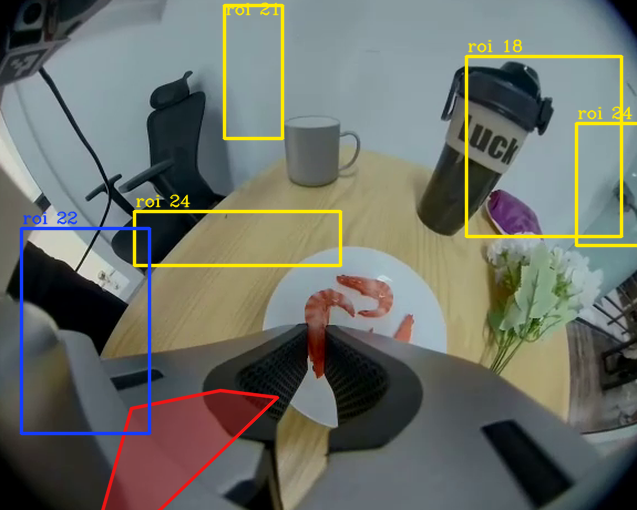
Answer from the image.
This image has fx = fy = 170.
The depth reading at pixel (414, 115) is 41.5 cm.
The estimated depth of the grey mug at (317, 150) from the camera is 20.2 cm.
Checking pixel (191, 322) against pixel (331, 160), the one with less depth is pixel (191, 322).
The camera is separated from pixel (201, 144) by 89.9 cm.
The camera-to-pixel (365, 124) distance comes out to 51.0 cm.
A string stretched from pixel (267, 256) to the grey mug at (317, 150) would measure 15.5 cm.
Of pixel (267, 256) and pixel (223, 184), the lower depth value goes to pixel (267, 256).
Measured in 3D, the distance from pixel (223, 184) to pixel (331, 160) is 125.0 cm.
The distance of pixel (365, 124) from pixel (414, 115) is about 18.2 cm.
